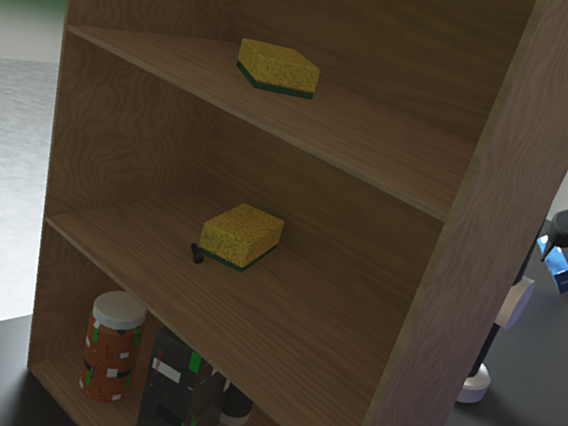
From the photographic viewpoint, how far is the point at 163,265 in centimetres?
64.5

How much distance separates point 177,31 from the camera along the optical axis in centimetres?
69.7

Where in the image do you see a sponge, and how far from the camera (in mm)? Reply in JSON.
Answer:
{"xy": [240, 236], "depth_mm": 669}

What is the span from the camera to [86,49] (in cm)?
61.8

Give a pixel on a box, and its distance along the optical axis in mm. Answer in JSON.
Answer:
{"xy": [558, 267], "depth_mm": 1305}

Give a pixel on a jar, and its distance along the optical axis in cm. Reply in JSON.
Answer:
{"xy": [113, 347], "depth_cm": 69.5}

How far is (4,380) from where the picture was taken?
733 mm

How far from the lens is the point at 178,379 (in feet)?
2.076

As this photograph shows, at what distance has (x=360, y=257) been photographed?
27.24 inches

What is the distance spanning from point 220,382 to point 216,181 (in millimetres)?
281

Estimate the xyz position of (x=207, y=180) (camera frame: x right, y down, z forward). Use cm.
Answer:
(-11.0, -4.7, 84.0)

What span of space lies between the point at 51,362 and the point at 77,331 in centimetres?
5.0

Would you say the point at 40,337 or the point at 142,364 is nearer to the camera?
the point at 40,337

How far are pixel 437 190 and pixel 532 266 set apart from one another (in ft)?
4.294

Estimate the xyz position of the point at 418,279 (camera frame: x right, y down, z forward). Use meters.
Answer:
(0.149, 0.074, 0.647)

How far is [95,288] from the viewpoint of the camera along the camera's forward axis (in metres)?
0.786

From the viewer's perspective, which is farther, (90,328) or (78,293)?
(78,293)

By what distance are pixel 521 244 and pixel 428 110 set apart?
170 millimetres

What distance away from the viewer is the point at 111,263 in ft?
2.036

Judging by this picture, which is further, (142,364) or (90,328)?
(142,364)
